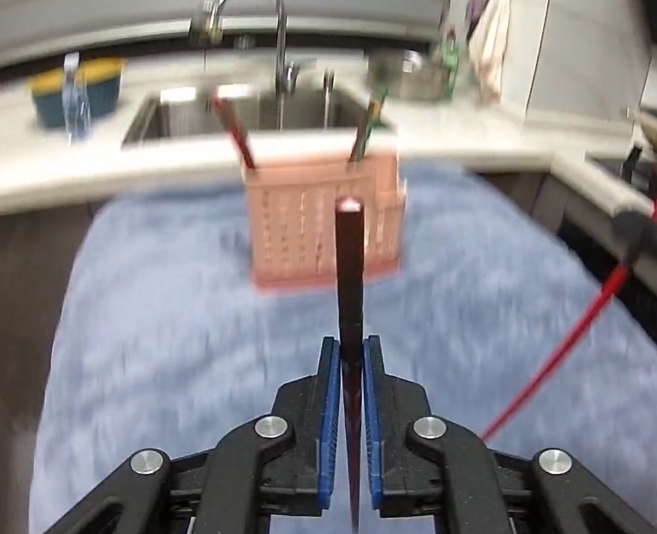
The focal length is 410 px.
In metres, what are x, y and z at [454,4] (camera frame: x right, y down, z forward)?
(0.408, -0.863, 1.091)

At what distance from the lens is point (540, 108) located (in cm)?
92.2

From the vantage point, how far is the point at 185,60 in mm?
1060

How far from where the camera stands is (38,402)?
0.885 meters

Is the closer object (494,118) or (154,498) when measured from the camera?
(154,498)

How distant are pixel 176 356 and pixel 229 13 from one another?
1.043 meters

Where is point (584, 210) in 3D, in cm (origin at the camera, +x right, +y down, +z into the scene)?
(59.0, -12.4, 80.0)

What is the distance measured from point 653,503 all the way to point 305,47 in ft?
4.445

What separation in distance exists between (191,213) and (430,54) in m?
1.103

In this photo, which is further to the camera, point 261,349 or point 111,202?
point 111,202

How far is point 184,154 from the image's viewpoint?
664 mm

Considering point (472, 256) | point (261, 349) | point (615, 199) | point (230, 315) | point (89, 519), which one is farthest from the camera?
point (615, 199)

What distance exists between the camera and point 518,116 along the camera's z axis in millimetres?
951

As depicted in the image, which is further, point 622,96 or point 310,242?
point 622,96

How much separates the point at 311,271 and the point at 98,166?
17.66 inches

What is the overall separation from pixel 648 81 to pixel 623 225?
1.380 m

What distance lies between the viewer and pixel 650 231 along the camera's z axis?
0.140 meters

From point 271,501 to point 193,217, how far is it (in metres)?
0.573

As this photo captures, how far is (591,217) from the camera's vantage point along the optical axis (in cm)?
78.2

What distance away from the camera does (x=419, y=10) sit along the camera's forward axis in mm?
1129

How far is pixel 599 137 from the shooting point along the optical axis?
40.80 inches

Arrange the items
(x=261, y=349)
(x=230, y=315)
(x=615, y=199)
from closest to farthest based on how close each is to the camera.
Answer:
1. (x=261, y=349)
2. (x=230, y=315)
3. (x=615, y=199)

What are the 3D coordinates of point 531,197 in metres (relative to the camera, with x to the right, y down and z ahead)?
(0.514, -0.171, 0.930)
